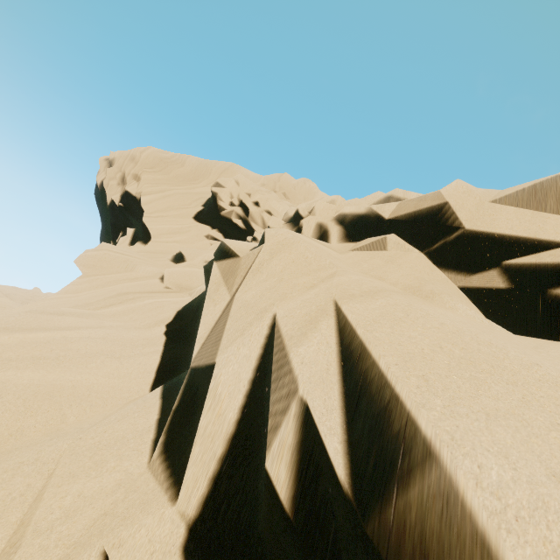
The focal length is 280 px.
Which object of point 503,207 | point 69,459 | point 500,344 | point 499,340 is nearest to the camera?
point 500,344

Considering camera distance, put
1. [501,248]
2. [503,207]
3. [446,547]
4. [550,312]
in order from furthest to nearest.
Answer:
1. [503,207]
2. [501,248]
3. [550,312]
4. [446,547]

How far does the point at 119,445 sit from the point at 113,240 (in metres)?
20.4

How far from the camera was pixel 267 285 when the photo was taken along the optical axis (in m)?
2.66

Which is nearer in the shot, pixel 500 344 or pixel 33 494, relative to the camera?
pixel 500 344

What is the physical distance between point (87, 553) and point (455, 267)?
397 cm

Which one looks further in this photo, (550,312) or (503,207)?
(503,207)

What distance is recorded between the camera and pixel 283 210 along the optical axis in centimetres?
1265

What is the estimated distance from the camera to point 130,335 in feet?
14.0

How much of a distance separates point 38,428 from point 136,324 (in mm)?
2318

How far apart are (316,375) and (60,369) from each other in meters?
3.30

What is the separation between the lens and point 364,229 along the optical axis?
17.8ft

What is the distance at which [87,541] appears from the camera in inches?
56.2

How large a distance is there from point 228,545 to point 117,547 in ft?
1.81

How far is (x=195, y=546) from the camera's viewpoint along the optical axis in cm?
134

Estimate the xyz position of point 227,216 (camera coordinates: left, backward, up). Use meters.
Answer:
(2.54, -13.41, 3.04)

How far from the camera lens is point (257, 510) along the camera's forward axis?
131cm

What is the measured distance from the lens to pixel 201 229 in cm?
1394

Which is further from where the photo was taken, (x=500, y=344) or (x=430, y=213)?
(x=430, y=213)

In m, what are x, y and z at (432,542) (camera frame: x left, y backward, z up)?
(-0.35, -0.64, -0.60)

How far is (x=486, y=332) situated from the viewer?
1599 mm

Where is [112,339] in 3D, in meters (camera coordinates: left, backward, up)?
(2.39, -3.99, -0.85)

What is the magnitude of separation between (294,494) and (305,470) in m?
0.09
